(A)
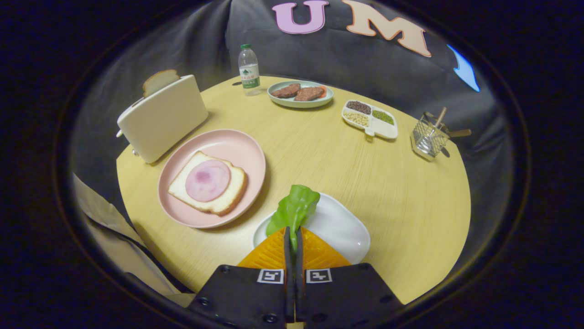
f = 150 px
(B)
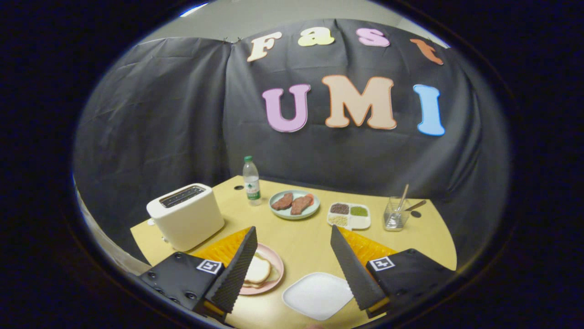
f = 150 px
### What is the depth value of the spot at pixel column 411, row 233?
Approximately 0.365 m

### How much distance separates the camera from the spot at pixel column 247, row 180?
Approximately 0.575 m

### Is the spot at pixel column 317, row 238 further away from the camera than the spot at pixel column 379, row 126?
No

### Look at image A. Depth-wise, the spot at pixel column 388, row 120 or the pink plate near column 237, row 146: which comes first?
The pink plate near column 237, row 146

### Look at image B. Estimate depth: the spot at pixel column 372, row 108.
Approximately 0.575 m

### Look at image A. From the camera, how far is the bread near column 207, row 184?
Approximately 0.202 m

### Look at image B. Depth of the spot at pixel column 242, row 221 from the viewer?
Approximately 0.499 m

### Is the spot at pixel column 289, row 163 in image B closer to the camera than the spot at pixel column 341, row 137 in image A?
No

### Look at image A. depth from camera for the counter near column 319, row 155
Approximately 0.280 m

